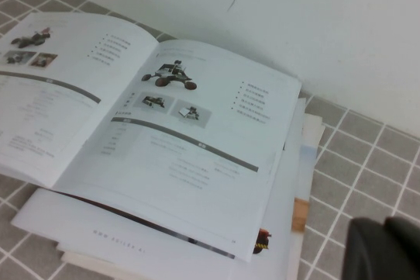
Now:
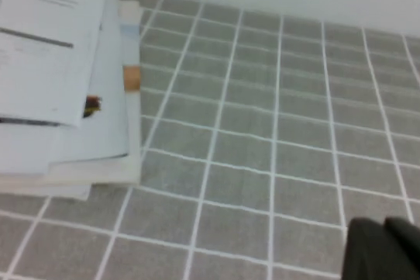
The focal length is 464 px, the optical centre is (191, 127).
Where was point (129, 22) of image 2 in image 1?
[310, 143]
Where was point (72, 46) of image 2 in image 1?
[257, 170]
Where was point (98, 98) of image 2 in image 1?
[267, 234]
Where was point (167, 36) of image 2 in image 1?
[340, 165]
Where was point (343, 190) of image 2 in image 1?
out of view
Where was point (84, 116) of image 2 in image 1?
[254, 252]
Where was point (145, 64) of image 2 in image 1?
[314, 198]
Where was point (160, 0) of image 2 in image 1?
[342, 116]
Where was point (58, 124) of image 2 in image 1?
[234, 256]
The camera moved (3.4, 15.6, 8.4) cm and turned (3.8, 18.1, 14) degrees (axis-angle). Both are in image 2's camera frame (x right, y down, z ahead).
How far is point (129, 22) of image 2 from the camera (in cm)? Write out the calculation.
Same point in image 1: (310, 143)
Lens distortion: small
Corrected for the turn = (310, 143) rotated by (-3.8, -18.1, -14) degrees = (166, 162)
Parallax in y = 162 - 22 = 140 px
Pixels from centre = 162 - 127 = 35 px
Depth = (focal length * move down - pixels from centre * move ahead) / parallax = (464 * 15.6 - 35 * 8.4) / 140 = (7238.4 - 294) / 140 = 6944.4 / 140 = 49.6 cm
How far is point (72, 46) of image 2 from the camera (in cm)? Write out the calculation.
Same point in image 1: (257, 170)
Lens distortion: small
Corrected for the turn = (257, 170) rotated by (-3.8, -18.1, -14) degrees = (123, 202)
Parallax in y = 202 - 46 = 156 px
Pixels from centre = 202 - 127 = 75 px
Depth = (focal length * move down - pixels from centre * move ahead) / parallax = (464 * 15.6 - 75 * 8.4) / 156 = (7238.4 - 630) / 156 = 6608.4 / 156 = 42.4 cm
